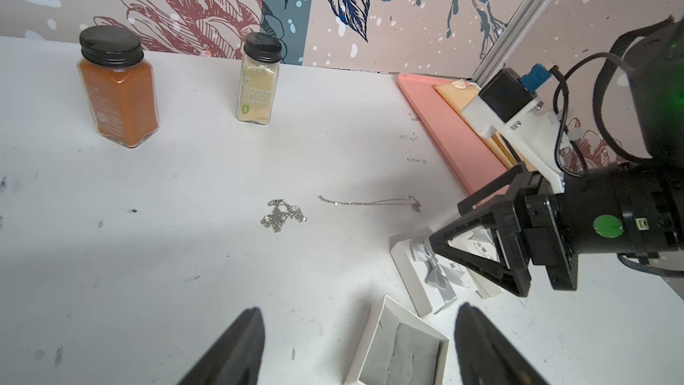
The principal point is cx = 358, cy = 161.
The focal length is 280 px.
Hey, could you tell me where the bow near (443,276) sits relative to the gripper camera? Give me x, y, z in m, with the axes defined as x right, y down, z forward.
(0.092, 0.119, 0.309)
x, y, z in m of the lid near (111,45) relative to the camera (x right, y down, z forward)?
(-0.213, -0.092, 0.245)
